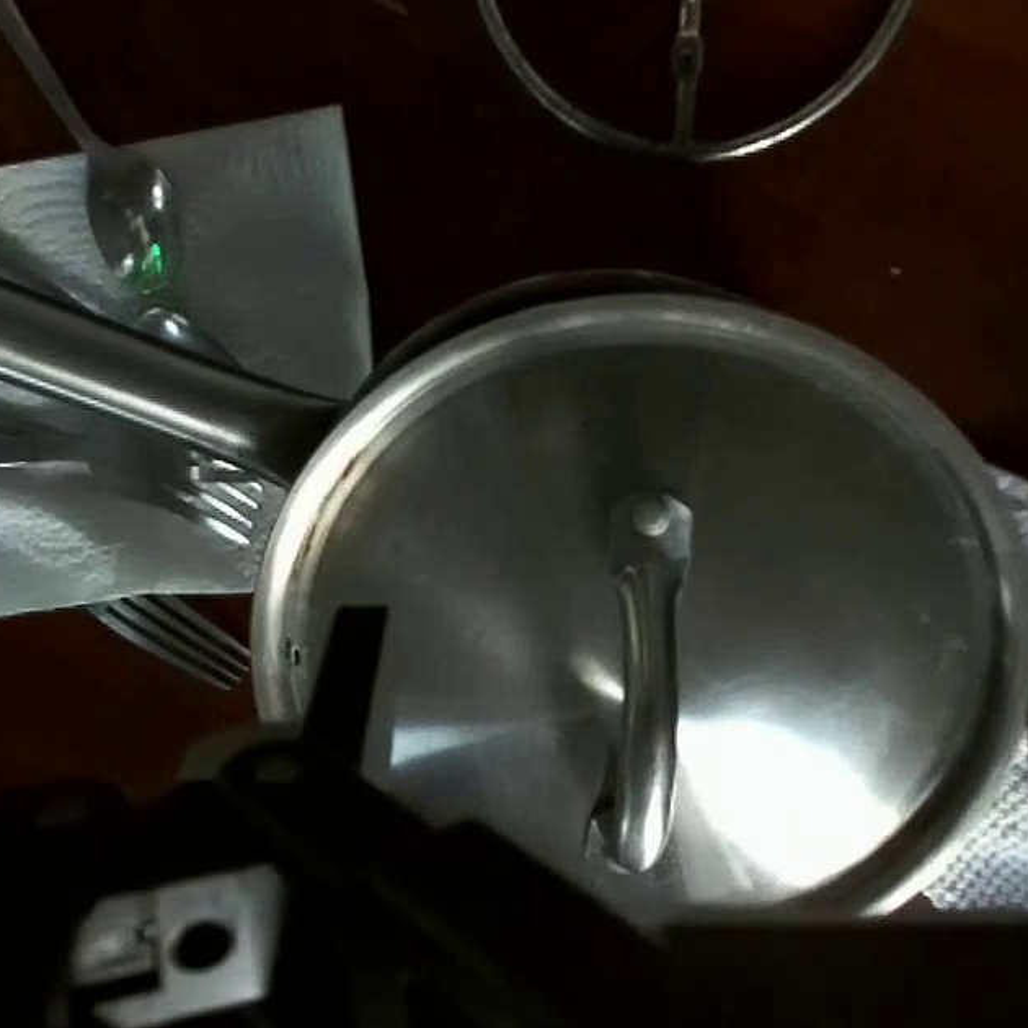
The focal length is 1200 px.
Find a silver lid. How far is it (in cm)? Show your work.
Position in the image: (731, 573)
Opposite edges: (339, 426), (1006, 767)
Apparent size = √((1006 − 339)² + (767 − 426)²) = 749 px
Real size ≈ 17.9 cm
Distance from the camera = focal length × real size / apparent size = 1200 × 17.9 / 749 = 28.7 cm
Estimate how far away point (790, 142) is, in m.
0.34
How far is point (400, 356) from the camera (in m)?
0.28
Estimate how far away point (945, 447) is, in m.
0.27
